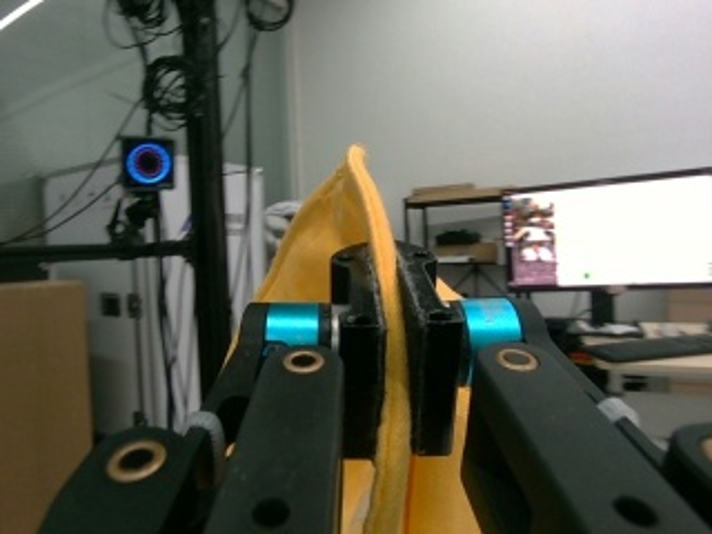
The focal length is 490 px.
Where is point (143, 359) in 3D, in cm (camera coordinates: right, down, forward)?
(-89.4, 38.8, 198.3)

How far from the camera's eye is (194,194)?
137.5 cm

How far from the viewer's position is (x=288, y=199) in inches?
158.86

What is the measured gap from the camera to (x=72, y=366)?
170.7 centimetres

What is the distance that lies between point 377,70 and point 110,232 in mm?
2907

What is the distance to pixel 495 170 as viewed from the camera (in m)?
3.272

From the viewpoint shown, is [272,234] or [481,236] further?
[481,236]

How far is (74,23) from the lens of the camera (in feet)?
8.342

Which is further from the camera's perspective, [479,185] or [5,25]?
[479,185]

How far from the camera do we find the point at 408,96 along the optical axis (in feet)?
11.649

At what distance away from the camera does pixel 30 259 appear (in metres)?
1.004

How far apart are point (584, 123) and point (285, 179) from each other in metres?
2.221

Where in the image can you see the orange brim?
(348,239)

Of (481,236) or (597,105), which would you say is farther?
(481,236)

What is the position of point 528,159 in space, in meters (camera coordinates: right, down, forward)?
(1.102, -0.694, 3.164)

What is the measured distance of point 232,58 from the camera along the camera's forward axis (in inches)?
137.55

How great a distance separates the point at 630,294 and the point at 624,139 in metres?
0.912

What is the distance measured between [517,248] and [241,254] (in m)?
1.303
